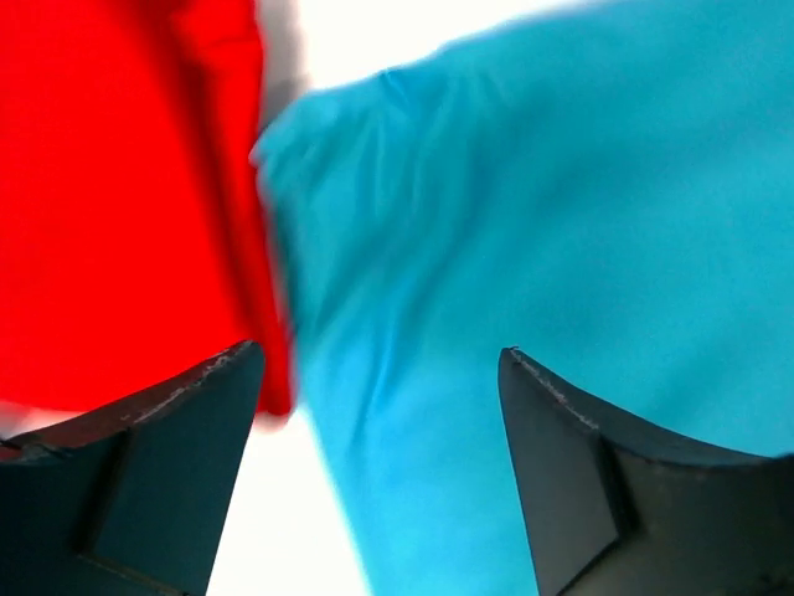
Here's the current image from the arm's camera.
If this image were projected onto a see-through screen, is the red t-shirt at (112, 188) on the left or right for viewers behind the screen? Right
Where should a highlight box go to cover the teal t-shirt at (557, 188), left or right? Right
